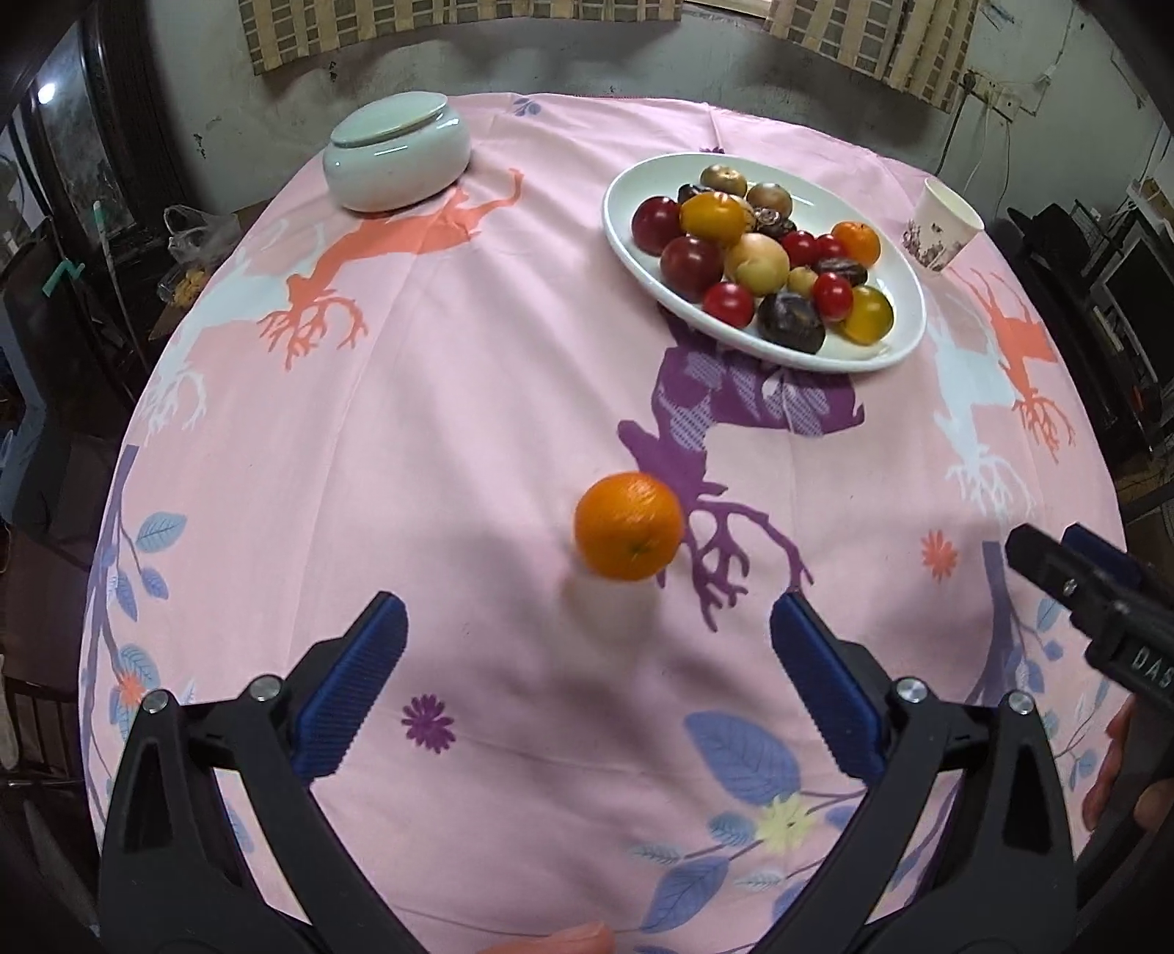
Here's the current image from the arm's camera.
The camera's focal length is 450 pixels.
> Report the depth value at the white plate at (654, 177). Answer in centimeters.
31.3
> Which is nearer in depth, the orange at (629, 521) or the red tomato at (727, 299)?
orange
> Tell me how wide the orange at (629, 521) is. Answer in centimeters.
4.5
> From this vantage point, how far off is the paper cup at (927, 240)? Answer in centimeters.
29.1
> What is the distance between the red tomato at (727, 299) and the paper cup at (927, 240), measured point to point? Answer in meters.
0.269
